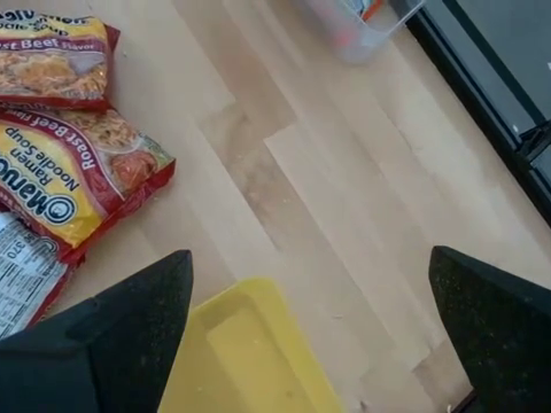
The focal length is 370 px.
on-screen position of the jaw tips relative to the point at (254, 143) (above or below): below
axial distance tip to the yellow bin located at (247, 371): 15 cm
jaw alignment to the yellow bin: left: 3 cm and down: 19 cm
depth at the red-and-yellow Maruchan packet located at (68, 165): 28 cm
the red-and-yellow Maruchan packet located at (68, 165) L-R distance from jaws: left: 17 cm
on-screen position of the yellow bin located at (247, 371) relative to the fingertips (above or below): below
